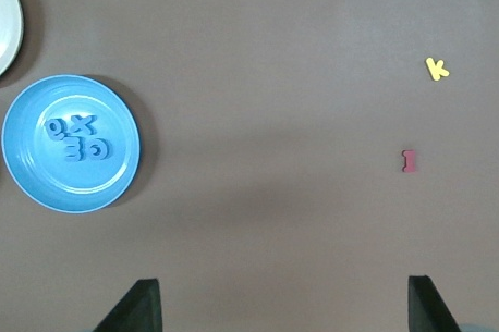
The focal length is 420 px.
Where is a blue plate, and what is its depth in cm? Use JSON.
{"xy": [69, 138], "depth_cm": 61.0}
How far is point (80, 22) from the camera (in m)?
0.60
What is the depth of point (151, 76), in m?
0.60
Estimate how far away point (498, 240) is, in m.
0.61
